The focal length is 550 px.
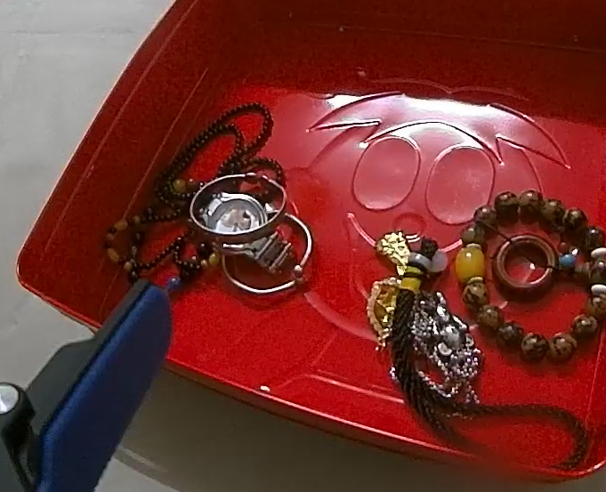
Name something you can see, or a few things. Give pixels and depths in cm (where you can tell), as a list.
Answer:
- brown bead bracelet [538, 270]
- silver watch [236, 216]: 26.6 cm
- dark bead necklace [218, 149]

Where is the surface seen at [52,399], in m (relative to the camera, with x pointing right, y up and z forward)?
(-0.040, -0.025, 0.077)

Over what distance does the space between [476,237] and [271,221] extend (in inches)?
3.72

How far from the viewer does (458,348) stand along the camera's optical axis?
0.22 m

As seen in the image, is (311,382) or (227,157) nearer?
(311,382)

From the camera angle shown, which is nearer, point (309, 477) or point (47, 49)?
point (309, 477)

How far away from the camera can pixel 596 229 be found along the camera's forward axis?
0.699 feet

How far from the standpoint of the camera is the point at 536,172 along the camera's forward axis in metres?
0.24

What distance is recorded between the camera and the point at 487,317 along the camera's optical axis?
21.4 centimetres

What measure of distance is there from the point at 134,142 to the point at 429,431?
205 millimetres

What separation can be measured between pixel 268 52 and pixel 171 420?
0.23m

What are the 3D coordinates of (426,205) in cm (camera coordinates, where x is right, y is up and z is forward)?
(5.9, 1.9, 25.6)

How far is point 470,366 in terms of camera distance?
21.4cm

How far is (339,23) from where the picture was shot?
314 millimetres

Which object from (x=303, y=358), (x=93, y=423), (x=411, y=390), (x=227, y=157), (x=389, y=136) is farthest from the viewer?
(x=227, y=157)

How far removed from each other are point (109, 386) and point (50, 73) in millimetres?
393

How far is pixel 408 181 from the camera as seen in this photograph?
264 mm

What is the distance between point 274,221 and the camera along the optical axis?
10.20 inches
